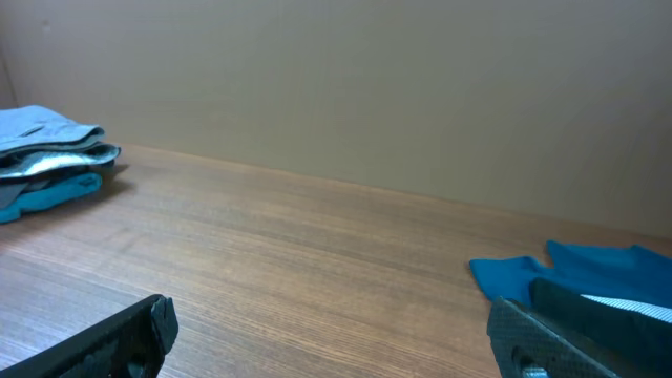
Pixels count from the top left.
the spot at pixel x=565, y=134 distance to camera (centimetres): 50.7
the spot at pixel x=162, y=38 distance to camera (centimetres): 65.1
the spot at pixel x=187, y=231 distance to camera (centimetres): 46.5
the spot at pixel x=57, y=298 distance to camera (centimetres): 34.1
the spot at pixel x=631, y=268 distance to camera (centimetres): 44.0
the spot at pixel x=155, y=268 distance to camera (centimetres): 39.3
sensor-to-spot at pixel x=158, y=354 distance (centimetres): 8.8
the spot at pixel x=162, y=38 → the spot at pixel x=565, y=134 length (centimetres): 72.3
